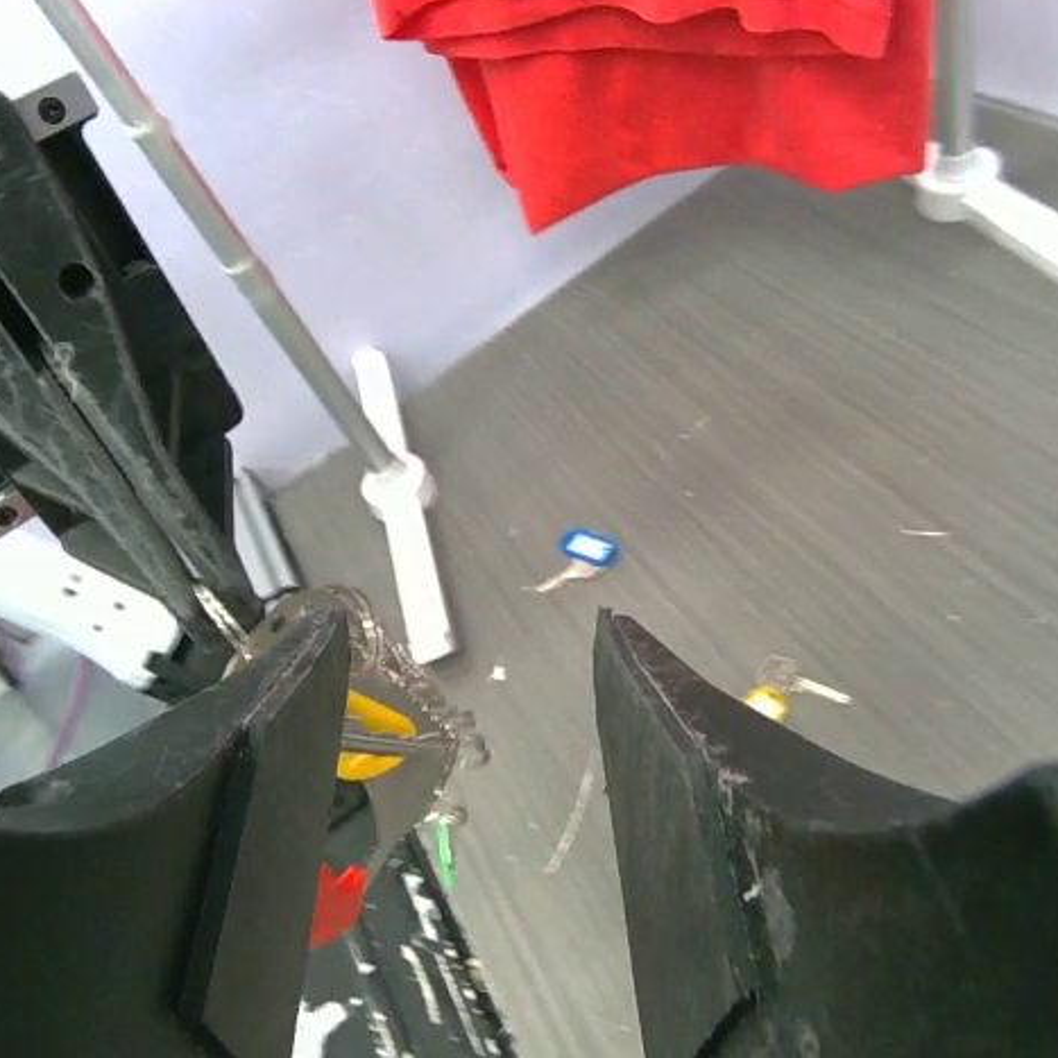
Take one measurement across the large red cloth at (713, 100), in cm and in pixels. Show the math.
Physical size ~ 30.6 cm
Edges: (465, 100), (927, 100)
Apparent size = 927 - 465 = 462 px
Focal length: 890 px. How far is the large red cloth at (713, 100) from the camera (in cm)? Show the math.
Depth = focal length * physical size / apparent size = 890 * 30.6 / 462 = 58.9 cm
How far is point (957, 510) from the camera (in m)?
0.55
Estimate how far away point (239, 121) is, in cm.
70.6
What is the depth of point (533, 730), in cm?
59.0
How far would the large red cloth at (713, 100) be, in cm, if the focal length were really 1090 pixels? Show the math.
Depth = focal length * physical size / apparent size = 1090 * 30.6 / 462 = 72.2 cm
